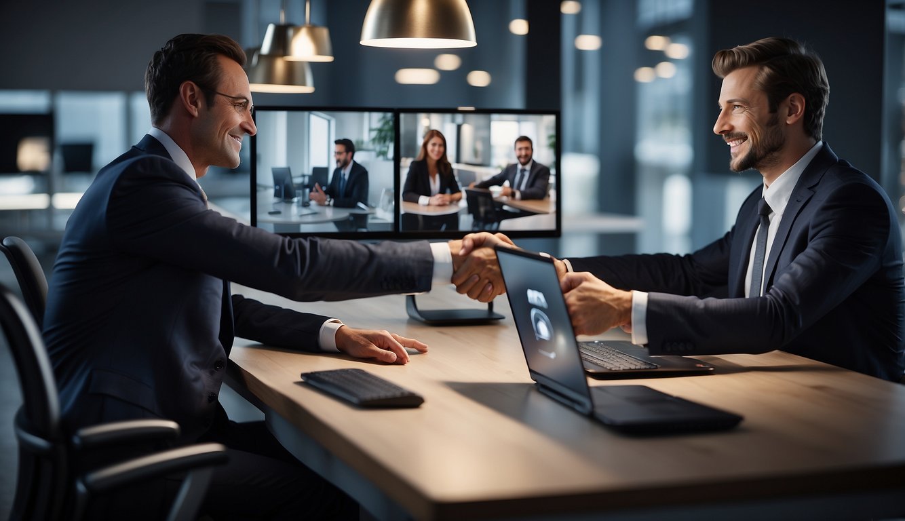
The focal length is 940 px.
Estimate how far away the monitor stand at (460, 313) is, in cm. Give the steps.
Edge pixels: (406, 308), (504, 318)
Real span ~ 28.2 cm
Span in the image = sqrt((504 - 406)**2 + (318 - 308)**2) = 99 px
Distance from the camera = focal length * real span / span in the image = 940 * 28.2 / 99 = 267.8 cm
